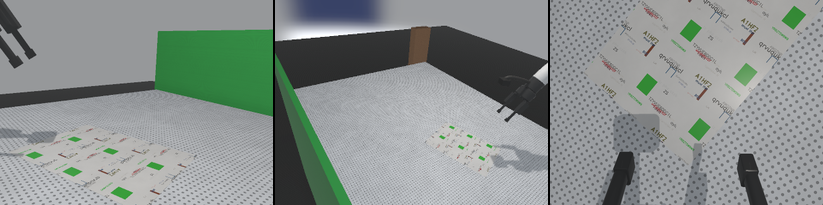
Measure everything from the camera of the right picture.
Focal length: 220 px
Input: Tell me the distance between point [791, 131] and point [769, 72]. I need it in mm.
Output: approximately 85 mm
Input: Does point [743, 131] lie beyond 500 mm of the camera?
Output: no
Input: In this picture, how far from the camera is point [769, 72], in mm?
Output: approximately 307 mm
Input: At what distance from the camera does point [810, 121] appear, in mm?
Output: approximately 299 mm
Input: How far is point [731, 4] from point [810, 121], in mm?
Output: approximately 195 mm
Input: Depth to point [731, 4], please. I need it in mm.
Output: approximately 315 mm
